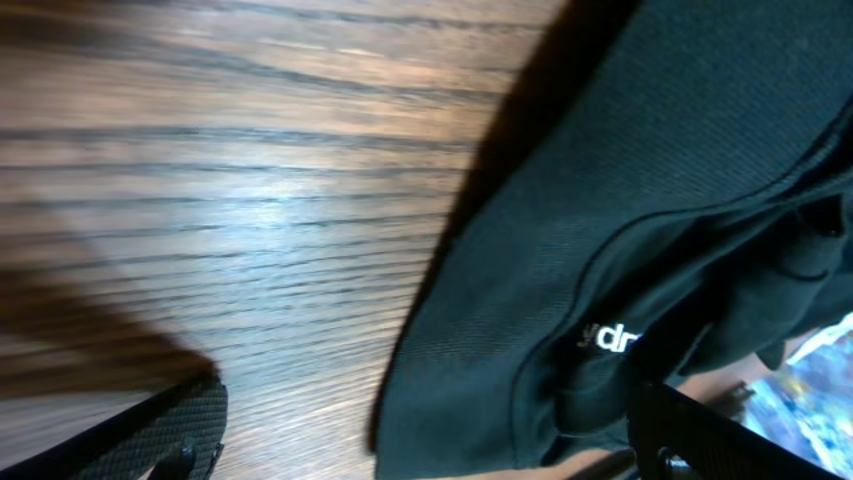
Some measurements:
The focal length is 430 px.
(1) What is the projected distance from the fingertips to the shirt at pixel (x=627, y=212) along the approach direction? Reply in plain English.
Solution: To be level with the shirt at pixel (x=627, y=212), the gripper must still advance 2.2 centimeters.
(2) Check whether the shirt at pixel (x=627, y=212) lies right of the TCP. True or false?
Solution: True.
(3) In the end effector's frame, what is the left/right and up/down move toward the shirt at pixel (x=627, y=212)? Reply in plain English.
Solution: The in-plane displacement from the gripper axis to the shirt at pixel (x=627, y=212) amounts to 4.7 centimeters right and 3.4 centimeters up.
